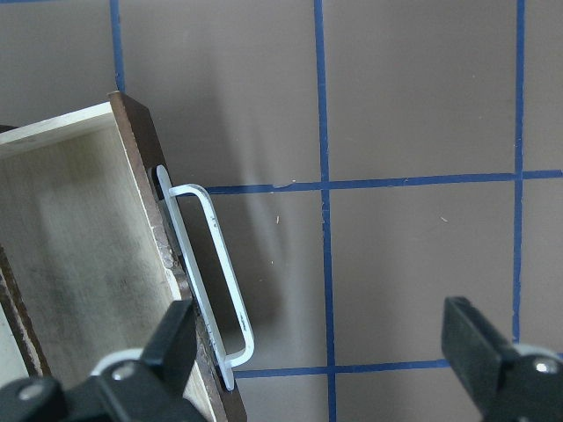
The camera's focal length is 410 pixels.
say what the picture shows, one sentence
It shows a downward view past dark gripper fingers of a box-like drawer with a white handle on a grey surface with blue grid lines.
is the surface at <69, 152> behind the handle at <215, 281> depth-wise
No
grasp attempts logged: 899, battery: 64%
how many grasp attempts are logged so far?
899 grasp attempts are logged.
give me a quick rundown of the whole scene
A grey surface is marked with a grid of blue lines. On the left is an open, box-like drawer with a white handle on its side. Two dark gripper fingers show at the bottom of the frame.
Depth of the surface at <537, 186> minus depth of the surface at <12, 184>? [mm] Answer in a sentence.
Measured from the camera, the surface at <537, 186> sits behind the surface at <12, 184> by 133mm.
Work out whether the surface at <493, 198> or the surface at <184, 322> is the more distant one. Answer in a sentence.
Of the surface at <493, 198> and the surface at <184, 322>, the one farther from the camera is the surface at <493, 198>.
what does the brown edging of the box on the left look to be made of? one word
Wood
